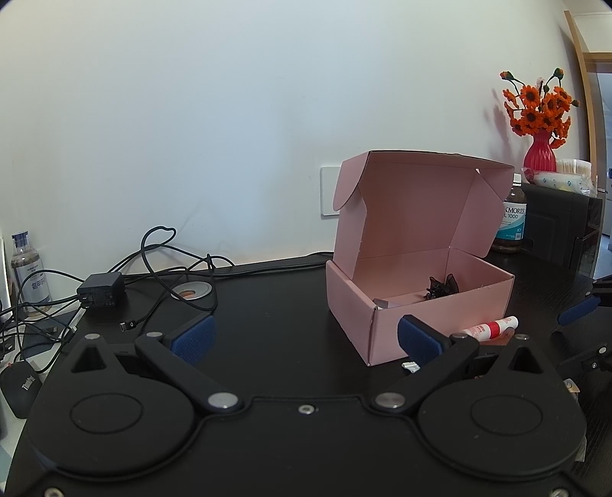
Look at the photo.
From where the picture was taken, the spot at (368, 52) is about 0.471m away.
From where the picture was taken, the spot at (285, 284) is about 0.396m away.
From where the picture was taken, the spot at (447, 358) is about 0.075m away.
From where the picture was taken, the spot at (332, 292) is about 0.296m away.
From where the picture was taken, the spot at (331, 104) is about 0.477m away.
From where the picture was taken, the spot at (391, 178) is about 0.257m away.
